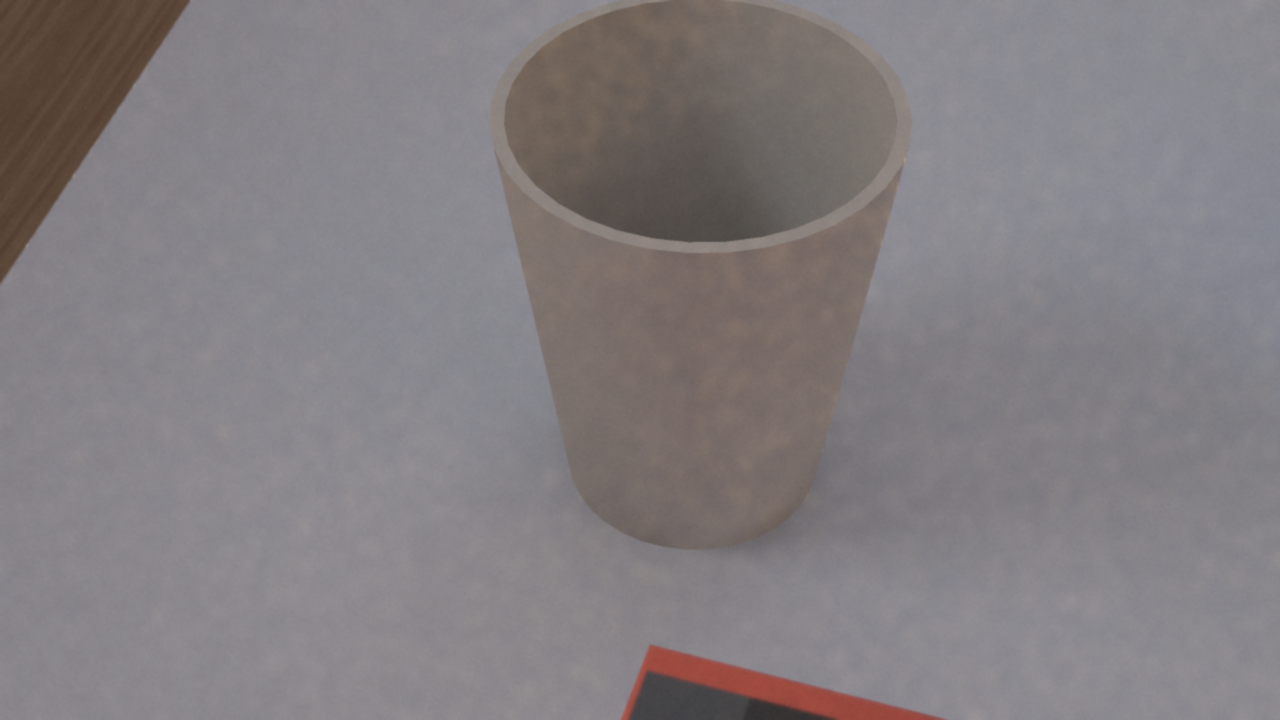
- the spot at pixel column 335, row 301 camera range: 50.1 cm
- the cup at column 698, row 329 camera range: 37.9 cm
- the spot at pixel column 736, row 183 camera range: 44.6 cm
